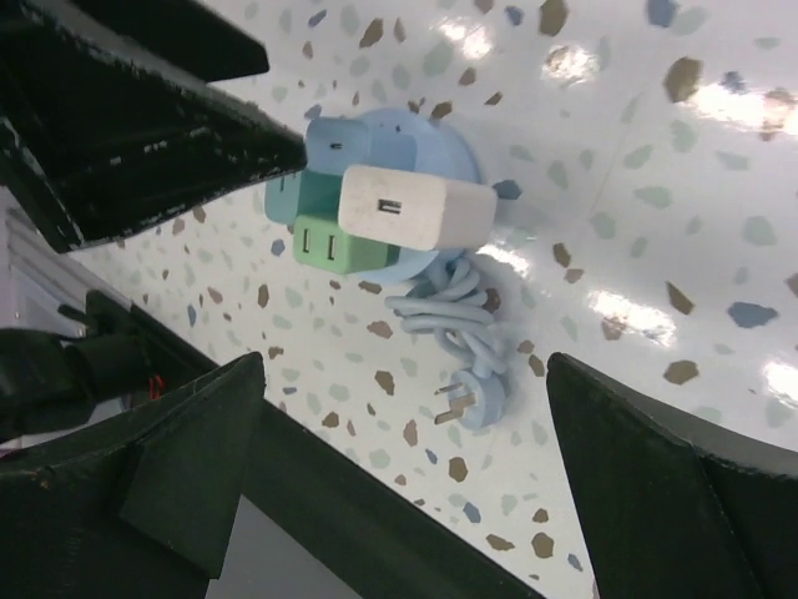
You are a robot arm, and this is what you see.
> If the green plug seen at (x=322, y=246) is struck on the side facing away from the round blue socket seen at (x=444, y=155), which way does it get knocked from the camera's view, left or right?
Right.
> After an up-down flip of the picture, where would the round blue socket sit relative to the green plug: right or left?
Right.
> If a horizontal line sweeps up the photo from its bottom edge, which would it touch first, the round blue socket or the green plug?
The green plug.
